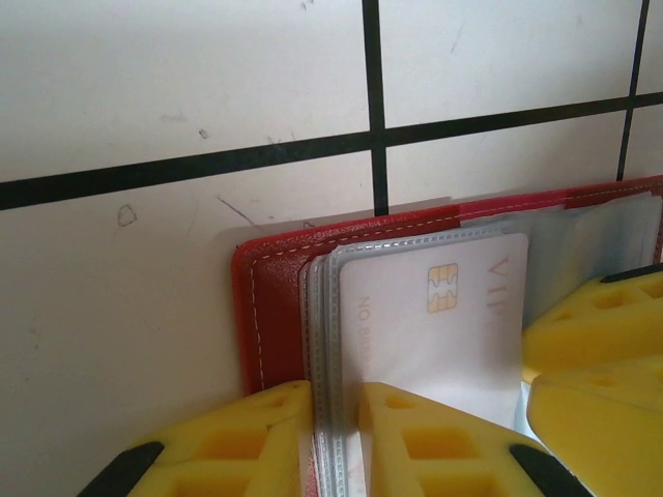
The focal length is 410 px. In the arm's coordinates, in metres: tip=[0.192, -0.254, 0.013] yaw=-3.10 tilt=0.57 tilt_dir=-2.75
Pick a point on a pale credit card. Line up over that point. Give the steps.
Pale credit card: pixel (435, 331)
Where the gripper would land: (335, 400)
Gap right in the picture ≈ 0.027 m
Gap up in the picture ≈ 0.012 m
Picture right, in the arm's axes = (cos(yaw), sin(yaw)) = (cos(-3.10), sin(-3.10)) = (-0.999, -0.042)
Picture up, in the arm's axes = (-sin(yaw), cos(yaw)) = (0.042, -0.999)
Move = gap right × picture right + gap up × picture up = 0.027 × (-0.999, -0.042) + 0.012 × (0.042, -0.999) = (-0.026, -0.013) m
New position = tip + move = (0.192, -0.254) + (-0.026, -0.013) = (0.166, -0.267) m
Length of the move = √((-0.026)² + (-0.013)²) = 0.029 m
Lined up before moving (within 0.02 m)? 0.029 ≥ 0.02, so no
